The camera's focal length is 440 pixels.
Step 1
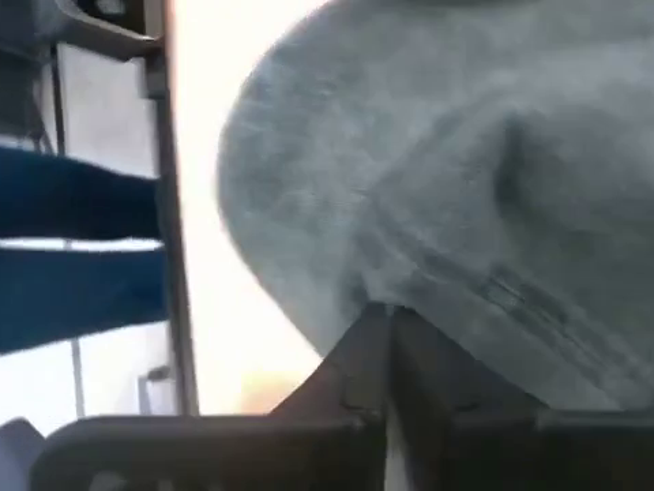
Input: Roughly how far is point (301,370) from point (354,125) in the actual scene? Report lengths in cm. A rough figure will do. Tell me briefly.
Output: Point (301,370) and point (354,125) are 11 cm apart.
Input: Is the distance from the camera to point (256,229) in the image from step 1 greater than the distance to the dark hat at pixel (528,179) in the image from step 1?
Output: yes
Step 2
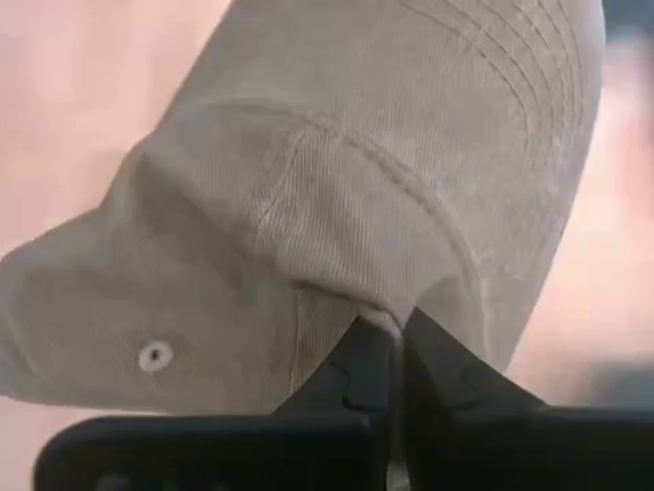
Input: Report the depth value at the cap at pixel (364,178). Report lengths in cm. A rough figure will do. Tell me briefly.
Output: The depth of the cap at pixel (364,178) is 12 cm.
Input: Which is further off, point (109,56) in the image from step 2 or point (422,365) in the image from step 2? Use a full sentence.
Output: Of the pair point (109,56) in the image from step 2 and point (422,365) in the image from step 2, the one farther out is point (109,56) in the image from step 2.
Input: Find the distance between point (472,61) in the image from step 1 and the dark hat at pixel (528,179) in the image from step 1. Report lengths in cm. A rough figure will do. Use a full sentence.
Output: Measured point to point, point (472,61) in the image from step 1 and the dark hat at pixel (528,179) in the image from step 1 are 4 cm apart.
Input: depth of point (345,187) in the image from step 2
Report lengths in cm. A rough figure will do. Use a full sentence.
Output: The z-distance from the camera to point (345,187) in the image from step 2 is 12 cm.
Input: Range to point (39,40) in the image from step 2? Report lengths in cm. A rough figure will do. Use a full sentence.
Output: Along the camera's viewing axis, point (39,40) in the image from step 2 is 37 cm out.
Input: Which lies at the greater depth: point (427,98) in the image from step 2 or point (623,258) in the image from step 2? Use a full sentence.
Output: Of point (427,98) in the image from step 2 and point (623,258) in the image from step 2, the one with the larger depth is point (623,258) in the image from step 2.
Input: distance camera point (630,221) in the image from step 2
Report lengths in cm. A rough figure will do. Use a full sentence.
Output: Seen from the camera, point (630,221) in the image from step 2 lies at a depth of 42 cm.
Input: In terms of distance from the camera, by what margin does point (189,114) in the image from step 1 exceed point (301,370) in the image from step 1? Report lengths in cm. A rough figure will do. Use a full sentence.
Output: Compared with point (301,370) in the image from step 1, point (189,114) in the image from step 1 is farther from the lens by 4 cm.
